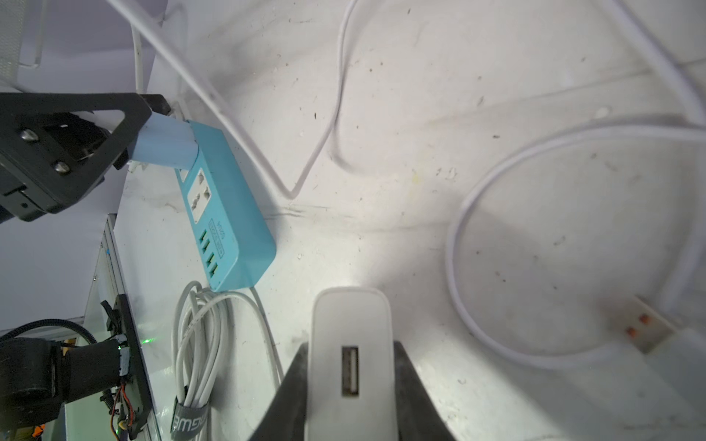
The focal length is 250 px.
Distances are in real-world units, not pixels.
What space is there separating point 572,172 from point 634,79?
1.32 inches

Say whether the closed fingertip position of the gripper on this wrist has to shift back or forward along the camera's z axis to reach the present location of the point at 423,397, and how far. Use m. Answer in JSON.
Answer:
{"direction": "back", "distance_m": 0.029}

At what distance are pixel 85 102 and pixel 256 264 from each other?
0.15m

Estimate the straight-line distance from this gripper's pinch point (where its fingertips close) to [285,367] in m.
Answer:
0.11

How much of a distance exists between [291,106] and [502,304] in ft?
0.60

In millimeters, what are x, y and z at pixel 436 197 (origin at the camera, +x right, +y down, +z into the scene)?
(44, -9, 124)

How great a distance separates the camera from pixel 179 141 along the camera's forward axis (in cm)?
20.9

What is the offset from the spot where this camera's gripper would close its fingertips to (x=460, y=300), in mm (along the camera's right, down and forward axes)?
(52, -15, 20)

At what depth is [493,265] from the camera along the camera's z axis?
108 mm

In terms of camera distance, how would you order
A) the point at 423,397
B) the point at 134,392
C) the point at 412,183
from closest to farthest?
the point at 423,397 → the point at 412,183 → the point at 134,392

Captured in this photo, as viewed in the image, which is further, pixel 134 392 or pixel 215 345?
pixel 134 392

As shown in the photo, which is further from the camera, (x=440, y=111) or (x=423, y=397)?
(x=440, y=111)

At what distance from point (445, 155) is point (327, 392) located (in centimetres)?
10.7

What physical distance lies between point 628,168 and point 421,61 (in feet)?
0.32

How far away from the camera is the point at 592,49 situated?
9.4cm

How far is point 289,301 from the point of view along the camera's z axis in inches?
7.15

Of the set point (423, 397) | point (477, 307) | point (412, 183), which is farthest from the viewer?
point (412, 183)

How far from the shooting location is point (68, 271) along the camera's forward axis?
1.787ft

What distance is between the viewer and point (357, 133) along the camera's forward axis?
0.15 metres

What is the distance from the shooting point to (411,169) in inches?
5.22

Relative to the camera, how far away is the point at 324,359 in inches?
3.04

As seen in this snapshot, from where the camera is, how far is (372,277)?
14.2 centimetres

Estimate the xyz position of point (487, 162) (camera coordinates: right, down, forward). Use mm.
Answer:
(63, -23, 112)

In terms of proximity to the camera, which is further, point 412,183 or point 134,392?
point 134,392

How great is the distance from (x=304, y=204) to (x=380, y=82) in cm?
8.9

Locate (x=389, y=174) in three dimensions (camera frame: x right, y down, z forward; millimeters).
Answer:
(23, -23, 140)

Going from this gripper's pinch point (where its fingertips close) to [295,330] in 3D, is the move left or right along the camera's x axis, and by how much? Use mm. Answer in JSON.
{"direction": "left", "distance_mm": 38}
